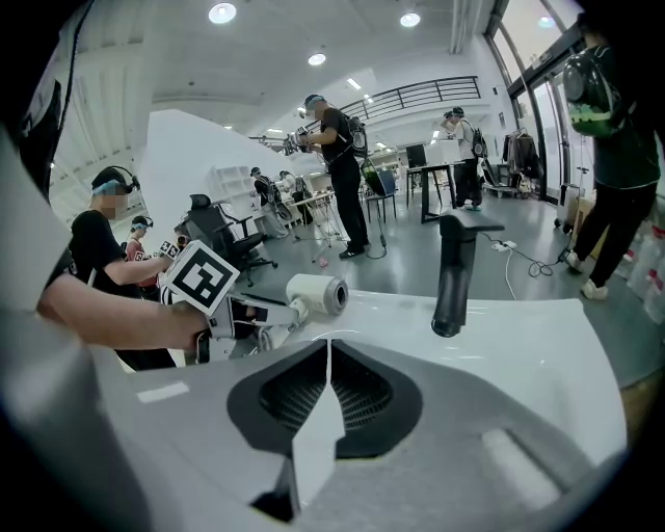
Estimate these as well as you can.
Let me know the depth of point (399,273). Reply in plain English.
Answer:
The picture puts point (399,273) at a depth of 1.13 m.
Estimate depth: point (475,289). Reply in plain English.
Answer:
The range from the camera to point (475,289) is 0.76 m.
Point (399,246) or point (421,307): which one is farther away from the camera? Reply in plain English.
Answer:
For point (399,246) versus point (421,307), the deeper object is point (399,246).
